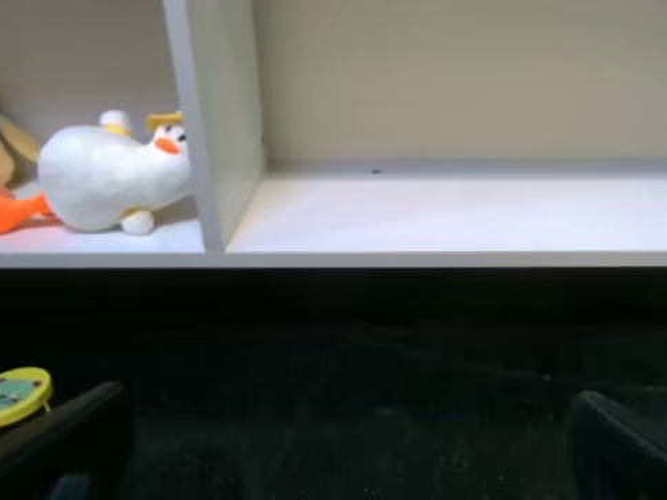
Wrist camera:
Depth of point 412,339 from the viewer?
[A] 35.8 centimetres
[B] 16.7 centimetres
[A] 35.8 centimetres
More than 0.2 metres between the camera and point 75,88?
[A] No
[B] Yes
[B] Yes
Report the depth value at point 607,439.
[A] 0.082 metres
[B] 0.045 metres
[A] 0.082 metres
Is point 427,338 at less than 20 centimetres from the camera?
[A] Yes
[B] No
[B] No
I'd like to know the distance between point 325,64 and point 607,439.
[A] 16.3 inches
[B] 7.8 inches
[A] 16.3 inches
